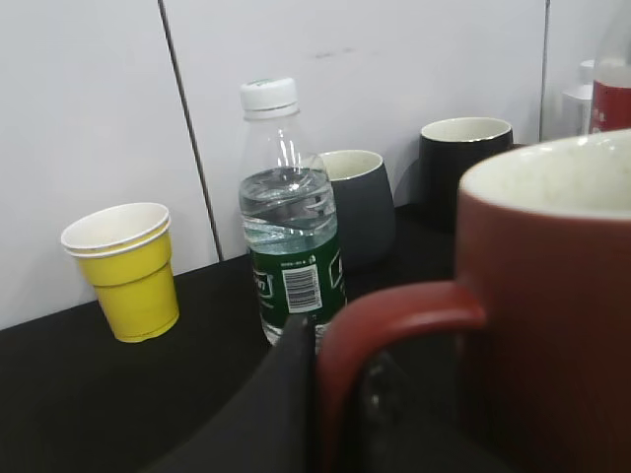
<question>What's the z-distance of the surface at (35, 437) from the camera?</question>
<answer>Around 277 millimetres.</answer>
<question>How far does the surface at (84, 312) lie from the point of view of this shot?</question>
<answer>Around 397 millimetres.</answer>
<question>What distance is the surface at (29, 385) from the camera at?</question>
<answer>Around 320 millimetres.</answer>
